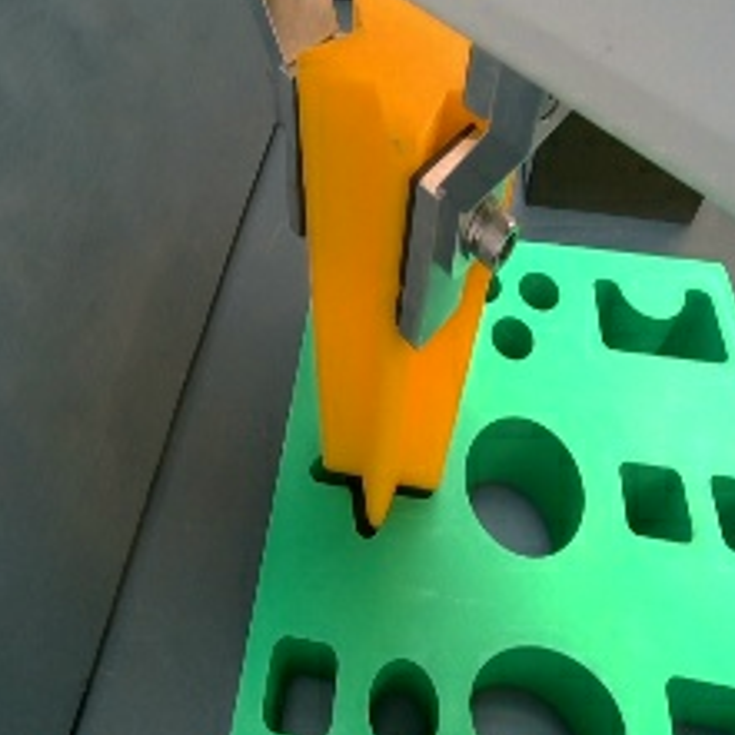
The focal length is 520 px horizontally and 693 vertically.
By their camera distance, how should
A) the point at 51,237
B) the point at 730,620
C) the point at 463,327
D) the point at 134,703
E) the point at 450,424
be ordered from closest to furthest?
the point at 463,327
the point at 450,424
the point at 730,620
the point at 134,703
the point at 51,237

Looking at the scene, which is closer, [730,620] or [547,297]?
[730,620]

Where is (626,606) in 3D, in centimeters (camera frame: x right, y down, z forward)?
(10.4, 7.3, 21.6)

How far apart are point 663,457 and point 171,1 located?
38.9cm

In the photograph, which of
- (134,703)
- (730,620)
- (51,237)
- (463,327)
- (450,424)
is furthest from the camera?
(51,237)

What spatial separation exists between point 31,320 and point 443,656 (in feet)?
0.757

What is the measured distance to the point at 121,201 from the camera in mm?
308

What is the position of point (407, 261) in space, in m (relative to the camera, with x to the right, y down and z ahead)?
(0.010, -0.021, 0.139)

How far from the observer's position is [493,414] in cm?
25.7

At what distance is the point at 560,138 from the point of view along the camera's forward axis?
366 mm

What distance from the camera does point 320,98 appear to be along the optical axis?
0.124 meters

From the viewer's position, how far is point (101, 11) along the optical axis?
32.6 centimetres

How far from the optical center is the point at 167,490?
0.954 feet

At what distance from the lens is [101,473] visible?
26.5cm

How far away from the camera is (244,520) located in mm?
284

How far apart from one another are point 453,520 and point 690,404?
5.02 inches

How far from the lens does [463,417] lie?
0.839 ft

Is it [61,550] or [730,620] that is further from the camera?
[61,550]

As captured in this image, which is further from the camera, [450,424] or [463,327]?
[450,424]

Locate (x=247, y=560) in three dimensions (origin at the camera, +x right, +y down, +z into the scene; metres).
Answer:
(-0.064, 0.077, 0.274)

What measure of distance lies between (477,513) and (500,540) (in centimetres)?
1.6

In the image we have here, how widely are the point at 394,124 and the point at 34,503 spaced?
0.724 ft

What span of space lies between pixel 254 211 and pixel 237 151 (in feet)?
0.123
